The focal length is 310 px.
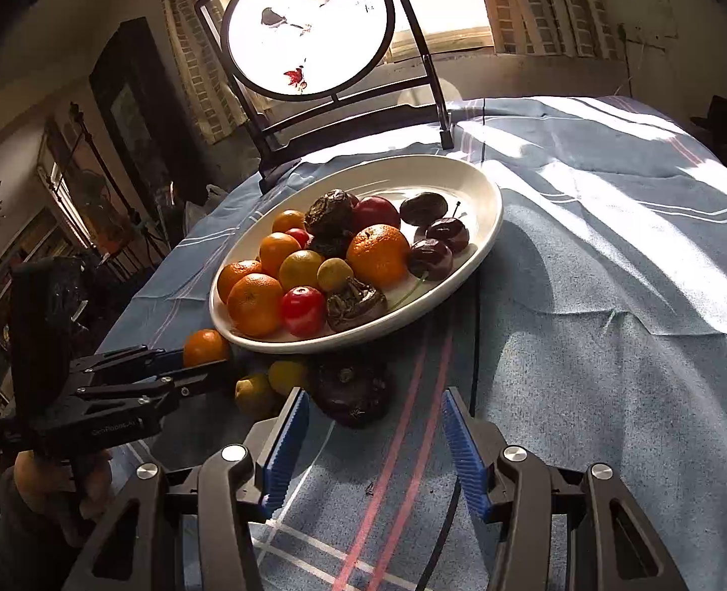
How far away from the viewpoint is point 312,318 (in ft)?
0.60

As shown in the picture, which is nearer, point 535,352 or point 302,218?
point 535,352

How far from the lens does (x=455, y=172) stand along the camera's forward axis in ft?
0.86

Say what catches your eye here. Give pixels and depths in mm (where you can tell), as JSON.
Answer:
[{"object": "striped blue tablecloth", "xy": [600, 326], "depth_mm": 128}, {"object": "loose dark fruit", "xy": [352, 391], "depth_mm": 145}, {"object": "orange", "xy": [205, 347], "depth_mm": 185}, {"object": "thin black cable", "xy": [475, 351]}]

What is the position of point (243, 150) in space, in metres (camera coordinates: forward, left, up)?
(1.285, 0.578, 0.698)

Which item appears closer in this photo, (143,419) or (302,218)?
(143,419)

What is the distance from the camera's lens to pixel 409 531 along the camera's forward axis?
0.332 ft

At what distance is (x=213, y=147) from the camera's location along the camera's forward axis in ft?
4.47

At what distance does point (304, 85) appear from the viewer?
44.3 centimetres

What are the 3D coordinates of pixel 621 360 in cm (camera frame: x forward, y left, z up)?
(11.1, -12.8, -3.0)

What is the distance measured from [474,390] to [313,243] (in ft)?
0.53

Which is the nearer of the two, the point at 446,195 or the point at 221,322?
the point at 221,322

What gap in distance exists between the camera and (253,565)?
0.140 feet

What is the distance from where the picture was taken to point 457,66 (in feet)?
2.78

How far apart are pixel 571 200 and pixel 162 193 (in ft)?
6.36

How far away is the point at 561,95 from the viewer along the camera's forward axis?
2.466 ft

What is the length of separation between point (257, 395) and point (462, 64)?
46.61 inches
